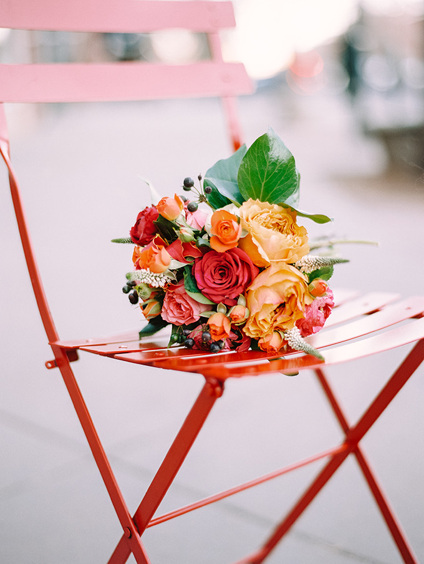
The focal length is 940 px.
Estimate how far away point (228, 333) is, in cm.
107.0
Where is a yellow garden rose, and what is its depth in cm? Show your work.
Pixel: (276, 300)
Opposite edges: (252, 337), (297, 269)
Span in pixels = √((297 - 252)² + (337 - 269)²) = 82 px
True span ≈ 9.2 cm
Distance = focal length × true span / span in pixels = 940 × 9.2 / 82 = 105.5 cm
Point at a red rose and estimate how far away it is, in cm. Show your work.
Pixel: (224, 275)
Opposite edges: (196, 281), (258, 268)
Span in pixels = √((258 - 196)² + (281 - 268)²) = 63 px
True span ≈ 7.2 cm
Distance = focal length × true span / span in pixels = 940 × 7.2 / 63 = 107.4 cm
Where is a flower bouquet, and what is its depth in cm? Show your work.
Pixel: (232, 257)
Opposite edges: (199, 347), (277, 136)
Span in pixels = √((277 - 199)² + (347 - 136)²) = 225 px
True span ≈ 26.0 cm
Distance = focal length × true span / span in pixels = 940 × 26.0 / 225 = 108.6 cm
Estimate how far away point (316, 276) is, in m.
1.093
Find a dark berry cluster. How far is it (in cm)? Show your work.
Pixel: (202, 340)
Opposite edges: (183, 335), (223, 345)
Span in pixels = √((223 - 183)² + (345 - 335)²) = 41 px
True span ≈ 4.8 cm
Distance = focal length × true span / span in pixels = 940 × 4.8 / 41 = 110.0 cm
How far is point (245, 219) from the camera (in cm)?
108.5
